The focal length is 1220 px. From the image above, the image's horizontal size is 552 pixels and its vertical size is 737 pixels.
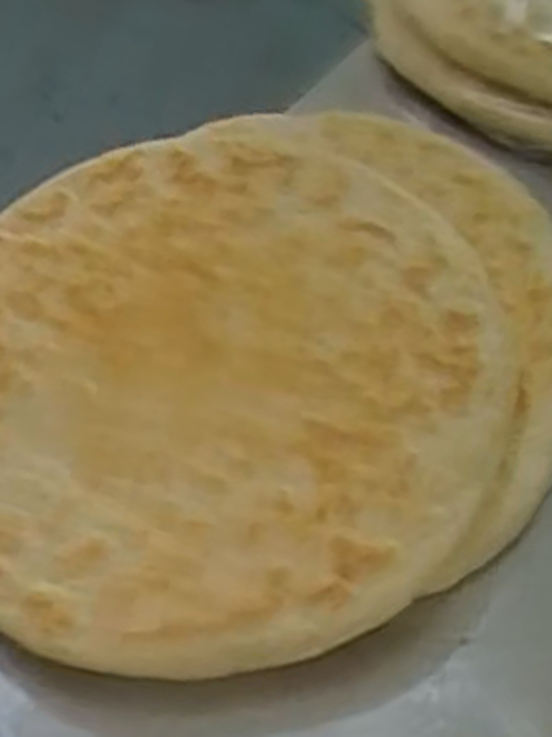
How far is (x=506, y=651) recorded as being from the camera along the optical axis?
0.490 m

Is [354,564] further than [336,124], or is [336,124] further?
[336,124]

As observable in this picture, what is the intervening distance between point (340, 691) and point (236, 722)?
43 mm

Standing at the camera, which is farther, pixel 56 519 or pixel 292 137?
pixel 292 137

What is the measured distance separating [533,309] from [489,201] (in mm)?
62

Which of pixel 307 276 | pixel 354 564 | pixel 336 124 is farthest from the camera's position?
pixel 336 124

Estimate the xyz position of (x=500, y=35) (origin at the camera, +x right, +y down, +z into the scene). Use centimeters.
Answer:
(11.0, -16.4, 58.6)

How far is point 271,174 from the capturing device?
56.7 cm

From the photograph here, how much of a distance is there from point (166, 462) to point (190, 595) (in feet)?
0.184

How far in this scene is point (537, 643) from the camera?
49.0cm

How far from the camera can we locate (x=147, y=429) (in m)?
0.505

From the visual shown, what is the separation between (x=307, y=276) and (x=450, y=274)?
2.47 inches

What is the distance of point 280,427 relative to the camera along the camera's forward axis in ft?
1.646

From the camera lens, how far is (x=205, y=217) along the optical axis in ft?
1.805

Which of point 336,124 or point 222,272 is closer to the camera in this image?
point 222,272

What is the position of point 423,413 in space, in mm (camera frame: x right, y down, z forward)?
(61, 18, 501)

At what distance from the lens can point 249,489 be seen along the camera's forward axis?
491 mm

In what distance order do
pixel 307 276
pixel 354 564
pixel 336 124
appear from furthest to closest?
pixel 336 124 → pixel 307 276 → pixel 354 564

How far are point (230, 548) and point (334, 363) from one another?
0.299 feet

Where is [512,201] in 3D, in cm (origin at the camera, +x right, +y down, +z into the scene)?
(11.0, -7.8, 56.1)

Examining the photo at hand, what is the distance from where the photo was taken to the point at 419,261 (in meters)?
0.535

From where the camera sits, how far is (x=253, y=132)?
23.34 inches

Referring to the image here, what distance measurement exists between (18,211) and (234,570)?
19.9 cm
